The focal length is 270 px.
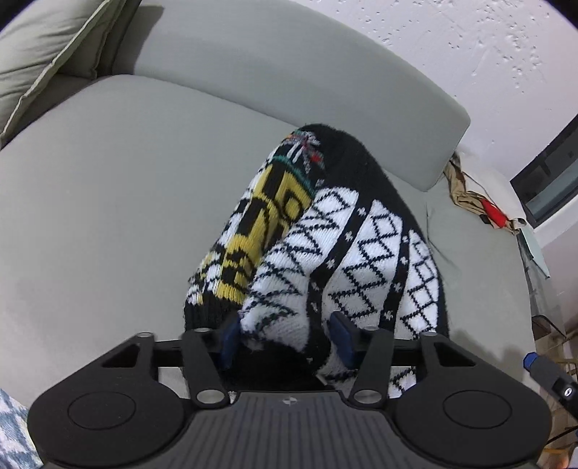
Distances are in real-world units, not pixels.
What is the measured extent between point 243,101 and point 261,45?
0.456 feet

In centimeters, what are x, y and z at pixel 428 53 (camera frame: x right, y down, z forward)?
(35.6, -51.9, 47.6)

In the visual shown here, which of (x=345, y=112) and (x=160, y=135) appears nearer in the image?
(x=160, y=135)

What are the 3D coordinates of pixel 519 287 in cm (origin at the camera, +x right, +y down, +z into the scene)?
(53.7, 7.4, 45.7)

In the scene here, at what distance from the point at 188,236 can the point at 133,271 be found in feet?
0.253

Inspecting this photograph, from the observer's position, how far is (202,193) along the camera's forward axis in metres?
0.341

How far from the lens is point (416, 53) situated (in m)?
0.486

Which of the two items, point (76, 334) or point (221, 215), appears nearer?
point (76, 334)

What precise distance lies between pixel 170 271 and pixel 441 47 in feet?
2.531

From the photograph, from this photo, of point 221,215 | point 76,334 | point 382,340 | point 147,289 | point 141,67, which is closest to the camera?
point 382,340

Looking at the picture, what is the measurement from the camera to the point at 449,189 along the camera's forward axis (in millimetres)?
571

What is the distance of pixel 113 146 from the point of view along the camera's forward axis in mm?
322

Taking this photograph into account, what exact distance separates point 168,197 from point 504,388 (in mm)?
358

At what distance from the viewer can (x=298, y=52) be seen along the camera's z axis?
45.4cm

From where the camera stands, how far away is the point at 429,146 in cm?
55.4

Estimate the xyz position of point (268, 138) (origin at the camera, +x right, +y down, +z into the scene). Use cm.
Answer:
(-3.9, -21.9, 46.8)

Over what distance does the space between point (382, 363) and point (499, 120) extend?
0.878 m

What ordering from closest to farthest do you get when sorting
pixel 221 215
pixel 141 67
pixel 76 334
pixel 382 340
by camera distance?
pixel 382 340 < pixel 76 334 < pixel 221 215 < pixel 141 67

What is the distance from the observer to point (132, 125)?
36.0 cm

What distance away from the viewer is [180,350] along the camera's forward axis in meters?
0.088

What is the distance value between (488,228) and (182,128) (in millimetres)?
684

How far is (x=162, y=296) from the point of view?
9.76 inches

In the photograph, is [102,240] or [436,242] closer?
[102,240]
